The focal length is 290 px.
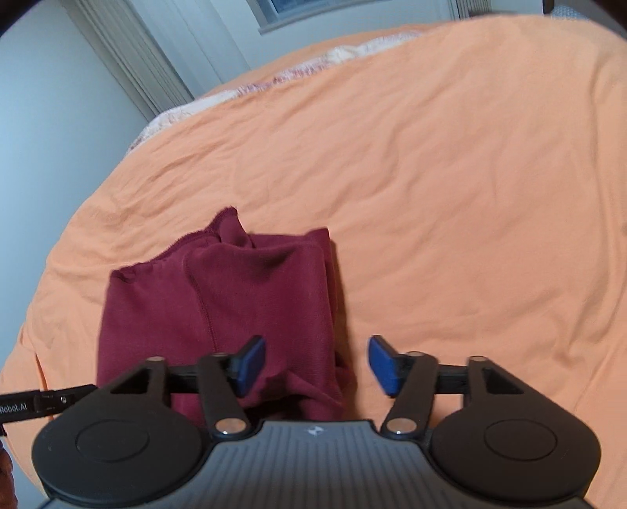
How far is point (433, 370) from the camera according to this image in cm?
8.4

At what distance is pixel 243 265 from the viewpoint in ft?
0.790

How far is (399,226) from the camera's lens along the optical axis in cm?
26.6

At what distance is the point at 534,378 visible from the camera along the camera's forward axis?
15.9 centimetres

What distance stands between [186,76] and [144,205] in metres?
2.371

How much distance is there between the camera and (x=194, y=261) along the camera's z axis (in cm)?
25.1

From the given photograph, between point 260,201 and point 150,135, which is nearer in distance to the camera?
point 260,201

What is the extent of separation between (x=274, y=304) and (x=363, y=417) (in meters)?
0.110

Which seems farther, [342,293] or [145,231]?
[145,231]

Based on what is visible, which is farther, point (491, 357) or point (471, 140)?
point (471, 140)

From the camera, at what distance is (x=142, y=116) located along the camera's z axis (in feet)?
6.856

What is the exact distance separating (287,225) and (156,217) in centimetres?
26.4

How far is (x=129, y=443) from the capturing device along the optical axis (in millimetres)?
44

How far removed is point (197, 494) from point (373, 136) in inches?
15.08

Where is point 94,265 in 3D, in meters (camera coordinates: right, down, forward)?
(-0.423, -0.019, 0.442)

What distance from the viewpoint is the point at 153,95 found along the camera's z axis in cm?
198.0

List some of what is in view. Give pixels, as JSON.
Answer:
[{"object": "window", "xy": [297, 9]}]

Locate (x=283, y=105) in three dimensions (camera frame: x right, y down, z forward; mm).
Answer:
(-58, -302, 453)
